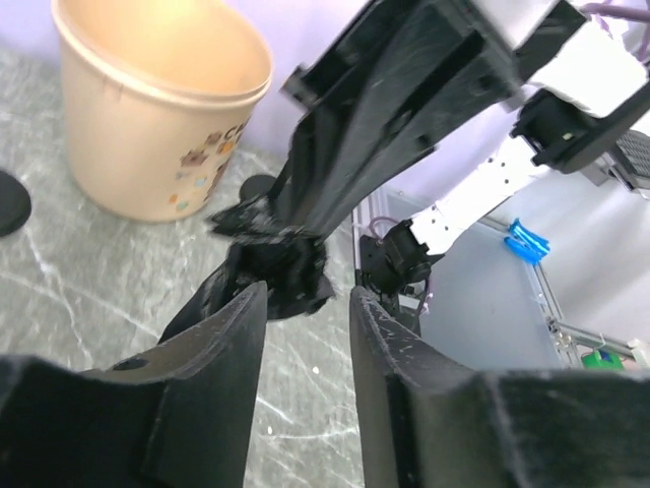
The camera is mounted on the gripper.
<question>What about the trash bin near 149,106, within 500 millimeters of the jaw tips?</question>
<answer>yep</answer>
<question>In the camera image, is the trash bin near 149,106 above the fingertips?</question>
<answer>yep</answer>
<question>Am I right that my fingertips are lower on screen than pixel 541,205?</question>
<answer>yep</answer>
